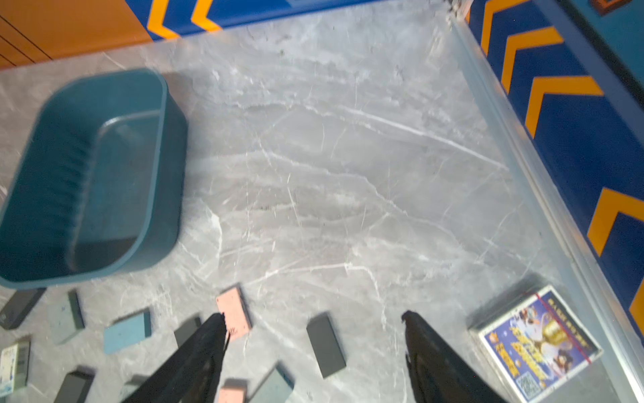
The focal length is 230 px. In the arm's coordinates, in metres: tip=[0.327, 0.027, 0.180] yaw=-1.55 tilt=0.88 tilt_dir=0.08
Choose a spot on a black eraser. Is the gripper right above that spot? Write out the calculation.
Black eraser: at (325, 344)
Going straight down, the gripper lands at: (327, 313)
Gap right in the picture: about -0.003 m
Gap up in the picture: about -0.027 m
Picture right, in the arm's axes = (cos(yaw), sin(yaw)) = (cos(-1.55), sin(-1.55)) = (0.021, -1.000)
Picture up, in the arm's axes = (-sin(yaw), cos(yaw)) = (1.000, 0.021)
Move = gap right * picture right + gap up * picture up = -0.003 * (0.021, -1.000) + (-0.027) * (1.000, 0.021) = (-0.027, 0.002) m
New position = tip + move = (0.327, 0.027) + (-0.027, 0.002) = (0.300, 0.029) m
Length of the move = sqrt((-0.027)^2 + 0.002^2) = 0.027 m
Lined up (within 0.02 m)? 0.027 >= 0.02, so no
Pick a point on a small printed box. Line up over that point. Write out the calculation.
Small printed box: at (537, 343)
Going straight down, the gripper lands at: (327, 313)
Gap right in the picture: about 0.192 m
Gap up in the picture: about -0.021 m
Picture right, in the arm's axes = (cos(yaw), sin(yaw)) = (cos(-1.55), sin(-1.55)) = (0.021, -1.000)
Picture up, in the arm's axes = (-sin(yaw), cos(yaw)) = (1.000, 0.021)
Move = gap right * picture right + gap up * picture up = 0.192 * (0.021, -1.000) + (-0.021) * (1.000, 0.021) = (-0.017, -0.192) m
New position = tip + move = (0.327, 0.027) + (-0.017, -0.192) = (0.310, -0.165) m
Length of the move = sqrt((-0.017)^2 + (-0.192)^2) = 0.193 m
Already lined up (within 0.02 m)? 0.193 >= 0.02, so no
